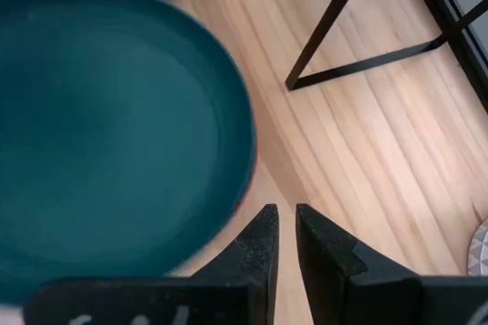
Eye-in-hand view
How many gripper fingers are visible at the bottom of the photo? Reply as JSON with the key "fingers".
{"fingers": 2}

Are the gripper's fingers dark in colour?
Yes, they are black.

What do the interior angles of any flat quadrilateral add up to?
They add up to 360 degrees.

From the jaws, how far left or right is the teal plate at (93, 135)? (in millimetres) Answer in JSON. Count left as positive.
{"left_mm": 141}

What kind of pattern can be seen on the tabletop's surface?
It has a striped wood-grain pattern.

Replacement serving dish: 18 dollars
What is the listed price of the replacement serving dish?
The replacement serving dish costs 18 dollars.

